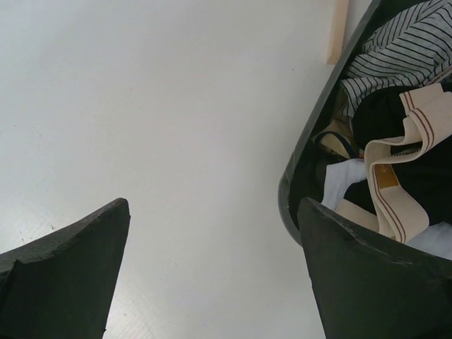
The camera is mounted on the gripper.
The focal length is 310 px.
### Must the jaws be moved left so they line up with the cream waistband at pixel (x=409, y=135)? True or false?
False.

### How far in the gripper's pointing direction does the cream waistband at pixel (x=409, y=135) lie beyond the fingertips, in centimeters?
8.8

